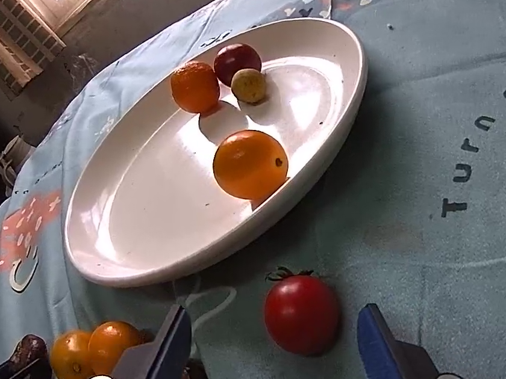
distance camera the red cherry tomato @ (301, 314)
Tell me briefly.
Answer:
The distance between the lens and the red cherry tomato @ (301, 314) is 0.133 m.
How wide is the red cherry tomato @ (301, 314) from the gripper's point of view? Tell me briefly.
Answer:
Side to side, the width of the red cherry tomato @ (301, 314) is about 0.030 m.
